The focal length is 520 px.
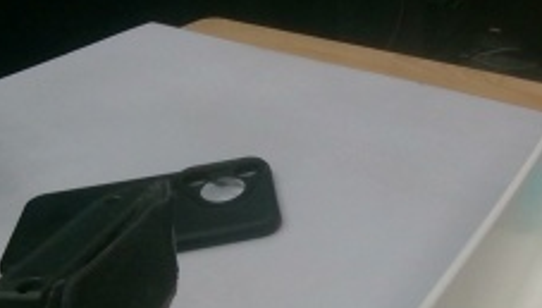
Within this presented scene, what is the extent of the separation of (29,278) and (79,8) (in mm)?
1382

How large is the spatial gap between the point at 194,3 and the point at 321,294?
1467 millimetres

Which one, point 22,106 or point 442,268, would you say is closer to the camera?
point 442,268

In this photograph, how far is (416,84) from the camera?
0.468m

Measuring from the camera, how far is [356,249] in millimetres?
297

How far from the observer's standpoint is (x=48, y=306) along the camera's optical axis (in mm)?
63

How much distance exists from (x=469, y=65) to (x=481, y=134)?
169.7cm

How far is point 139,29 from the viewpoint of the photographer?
27.03 inches

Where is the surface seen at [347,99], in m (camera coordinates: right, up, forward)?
(0.069, 0.049, 0.461)

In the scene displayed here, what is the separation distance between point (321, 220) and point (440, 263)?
0.264 ft

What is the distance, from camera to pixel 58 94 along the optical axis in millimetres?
547

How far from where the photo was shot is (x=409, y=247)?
29.3cm

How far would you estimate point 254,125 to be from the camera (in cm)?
44.3

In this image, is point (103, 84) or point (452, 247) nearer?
point (452, 247)

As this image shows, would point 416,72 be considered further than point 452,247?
Yes

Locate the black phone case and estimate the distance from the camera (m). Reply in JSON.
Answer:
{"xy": [218, 201], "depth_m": 0.354}

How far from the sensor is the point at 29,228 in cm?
34.8

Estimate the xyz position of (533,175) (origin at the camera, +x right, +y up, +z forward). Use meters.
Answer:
(0.104, -0.008, 0.194)
